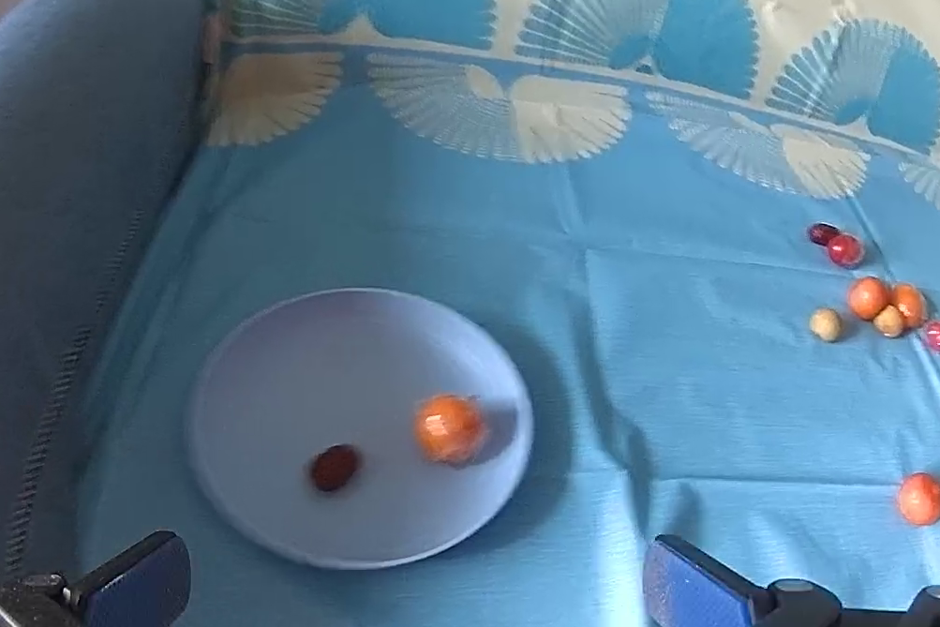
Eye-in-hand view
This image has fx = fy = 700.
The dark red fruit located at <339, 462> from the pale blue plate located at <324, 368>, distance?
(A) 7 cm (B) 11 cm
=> A
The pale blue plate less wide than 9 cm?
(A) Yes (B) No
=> B
